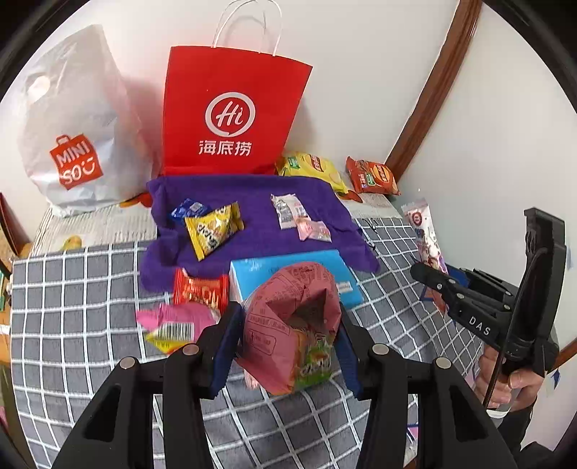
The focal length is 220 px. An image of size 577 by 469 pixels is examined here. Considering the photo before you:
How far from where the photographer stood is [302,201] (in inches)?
17.70

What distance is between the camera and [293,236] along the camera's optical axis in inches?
15.07

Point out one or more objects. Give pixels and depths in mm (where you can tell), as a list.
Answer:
- grey checked bedcover (90, 307)
- puffy pink snack bag (292, 325)
- yellow packet (213, 229): 294 mm
- purple cloth (260, 217): 388 mm
- red paper bag (234, 112): 309 mm

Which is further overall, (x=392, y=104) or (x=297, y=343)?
(x=392, y=104)

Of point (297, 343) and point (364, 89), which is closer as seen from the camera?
point (297, 343)

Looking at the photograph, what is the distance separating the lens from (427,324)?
33.2cm

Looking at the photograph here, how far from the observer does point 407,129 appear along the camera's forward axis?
573mm

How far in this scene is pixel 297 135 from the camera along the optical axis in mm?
504

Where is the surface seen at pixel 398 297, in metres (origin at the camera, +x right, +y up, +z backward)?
(0.208, -0.086, -0.362)

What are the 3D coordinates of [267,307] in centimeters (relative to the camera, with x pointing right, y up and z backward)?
(-0.7, -2.5, -9.4)

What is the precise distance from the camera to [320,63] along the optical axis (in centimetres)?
35.8

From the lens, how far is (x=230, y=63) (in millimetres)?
235

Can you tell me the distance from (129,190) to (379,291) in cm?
48.2

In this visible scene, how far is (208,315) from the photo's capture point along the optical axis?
0.651 feet

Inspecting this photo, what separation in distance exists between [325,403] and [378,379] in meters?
0.21

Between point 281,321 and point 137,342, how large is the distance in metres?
0.22

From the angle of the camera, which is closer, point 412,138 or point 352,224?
point 352,224

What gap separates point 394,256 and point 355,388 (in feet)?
1.40
